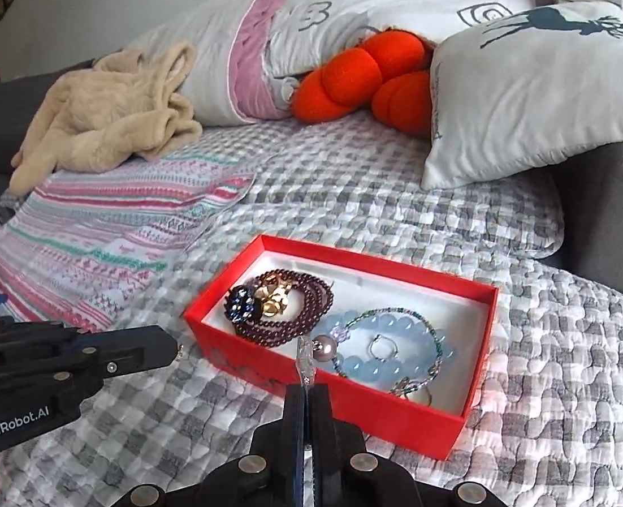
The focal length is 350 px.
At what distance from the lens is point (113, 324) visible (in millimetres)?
309

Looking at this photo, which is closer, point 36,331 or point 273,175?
point 36,331

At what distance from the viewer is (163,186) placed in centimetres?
63.9

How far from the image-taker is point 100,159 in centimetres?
78.5

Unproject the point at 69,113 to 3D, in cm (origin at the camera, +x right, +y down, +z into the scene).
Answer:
(-91.5, -58.1, 102.2)

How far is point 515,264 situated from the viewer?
28.9cm

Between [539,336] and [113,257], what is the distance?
0.56 m

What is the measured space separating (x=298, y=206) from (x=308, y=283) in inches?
7.94

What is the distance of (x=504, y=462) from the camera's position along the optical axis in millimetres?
153

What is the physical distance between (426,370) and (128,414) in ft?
0.69

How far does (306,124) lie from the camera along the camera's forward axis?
781 mm

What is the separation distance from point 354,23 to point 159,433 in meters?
0.84

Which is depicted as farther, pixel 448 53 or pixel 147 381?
pixel 448 53

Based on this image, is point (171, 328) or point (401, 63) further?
point (401, 63)

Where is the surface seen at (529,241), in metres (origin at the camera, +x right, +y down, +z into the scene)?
(0.242, -0.022, 0.334)

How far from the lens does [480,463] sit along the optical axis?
0.512ft

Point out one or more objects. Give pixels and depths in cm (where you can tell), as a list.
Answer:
- pearl earring (322, 346)
- beige blanket (110, 111): 89.7 cm

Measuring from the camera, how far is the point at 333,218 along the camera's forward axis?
1.265 ft
